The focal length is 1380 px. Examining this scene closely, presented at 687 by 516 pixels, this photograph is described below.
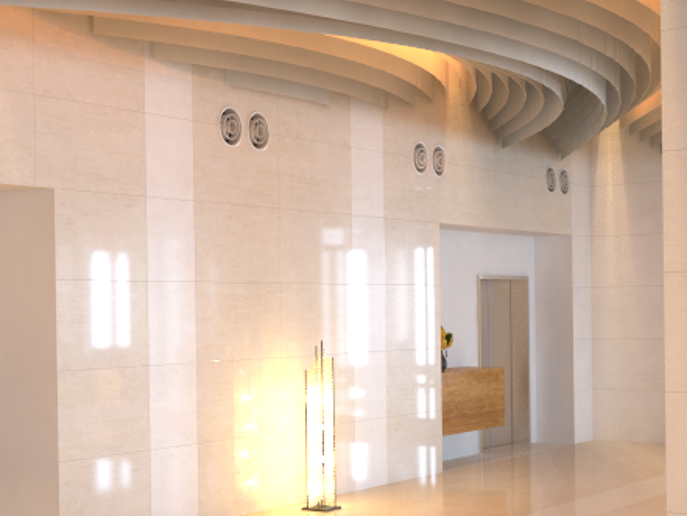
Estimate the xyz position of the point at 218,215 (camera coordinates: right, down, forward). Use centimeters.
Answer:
(-103, -35, 1135)

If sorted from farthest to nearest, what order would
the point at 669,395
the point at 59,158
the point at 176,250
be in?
the point at 176,250, the point at 59,158, the point at 669,395

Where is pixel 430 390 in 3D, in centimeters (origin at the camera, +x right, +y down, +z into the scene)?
(89, 137, 1434)

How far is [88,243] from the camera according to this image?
9.98m

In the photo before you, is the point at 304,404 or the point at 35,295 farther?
the point at 304,404

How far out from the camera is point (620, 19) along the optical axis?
1096cm

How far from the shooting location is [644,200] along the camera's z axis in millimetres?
17708

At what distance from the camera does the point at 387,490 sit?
42.8 feet

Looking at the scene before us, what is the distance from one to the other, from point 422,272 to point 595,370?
15.1 ft

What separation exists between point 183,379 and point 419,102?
4.76 meters

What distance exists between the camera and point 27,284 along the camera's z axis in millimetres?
9823

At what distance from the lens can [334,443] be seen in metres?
11.8

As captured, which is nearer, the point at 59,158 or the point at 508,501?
the point at 59,158

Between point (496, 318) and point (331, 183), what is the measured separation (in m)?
5.13

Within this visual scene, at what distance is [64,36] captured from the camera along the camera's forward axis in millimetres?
9855

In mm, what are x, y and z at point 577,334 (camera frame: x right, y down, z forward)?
(2909, 966, 17627)

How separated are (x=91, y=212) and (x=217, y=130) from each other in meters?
1.73

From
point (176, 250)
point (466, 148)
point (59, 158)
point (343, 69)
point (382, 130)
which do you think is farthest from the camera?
point (466, 148)

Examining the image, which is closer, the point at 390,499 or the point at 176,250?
the point at 176,250

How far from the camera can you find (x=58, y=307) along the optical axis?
31.8ft

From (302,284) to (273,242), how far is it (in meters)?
0.58

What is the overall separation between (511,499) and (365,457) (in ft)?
5.06

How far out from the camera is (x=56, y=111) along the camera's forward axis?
976 centimetres
